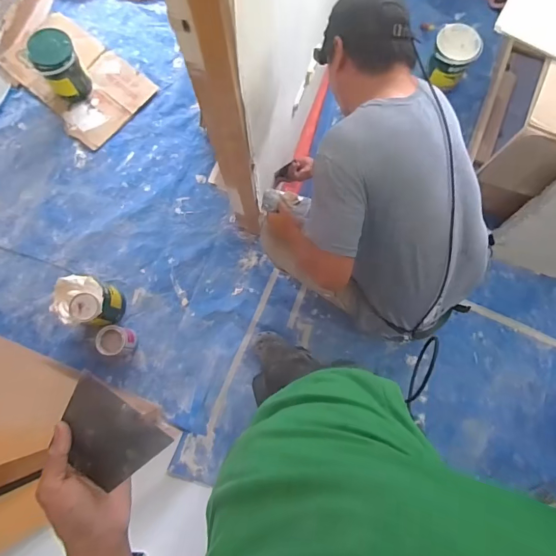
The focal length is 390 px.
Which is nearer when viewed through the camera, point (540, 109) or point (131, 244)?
point (540, 109)

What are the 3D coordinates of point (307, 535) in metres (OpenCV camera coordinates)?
(0.020, 0.180, 0.276)

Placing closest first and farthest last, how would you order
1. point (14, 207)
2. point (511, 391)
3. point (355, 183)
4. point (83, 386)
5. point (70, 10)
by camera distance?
point (83, 386), point (355, 183), point (511, 391), point (14, 207), point (70, 10)

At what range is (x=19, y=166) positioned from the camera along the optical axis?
68.70 inches

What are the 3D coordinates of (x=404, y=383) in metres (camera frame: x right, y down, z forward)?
(0.485, 0.403, 1.509)

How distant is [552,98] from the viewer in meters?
1.148

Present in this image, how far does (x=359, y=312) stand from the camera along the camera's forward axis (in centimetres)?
106.0

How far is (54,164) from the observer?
1752mm

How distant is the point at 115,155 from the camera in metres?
1.734

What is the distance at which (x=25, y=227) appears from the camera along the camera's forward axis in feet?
5.596

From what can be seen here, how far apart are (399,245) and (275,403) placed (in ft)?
1.458

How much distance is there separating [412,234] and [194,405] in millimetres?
1058

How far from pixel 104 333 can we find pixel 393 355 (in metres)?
1.100

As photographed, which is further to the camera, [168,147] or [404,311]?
[168,147]

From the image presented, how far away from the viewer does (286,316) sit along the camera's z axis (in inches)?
61.42

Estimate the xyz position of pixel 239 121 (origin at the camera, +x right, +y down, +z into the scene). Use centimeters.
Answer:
(-8.3, -33.9, 85.5)

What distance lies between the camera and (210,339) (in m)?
1.531

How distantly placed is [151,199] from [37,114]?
70.9 centimetres

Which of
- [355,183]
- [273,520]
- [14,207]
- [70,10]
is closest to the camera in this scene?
[273,520]

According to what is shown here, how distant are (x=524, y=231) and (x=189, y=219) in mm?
1288

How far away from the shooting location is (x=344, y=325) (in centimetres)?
151.8

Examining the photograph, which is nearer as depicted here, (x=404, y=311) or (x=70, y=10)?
(x=404, y=311)

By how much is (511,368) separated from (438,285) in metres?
0.851
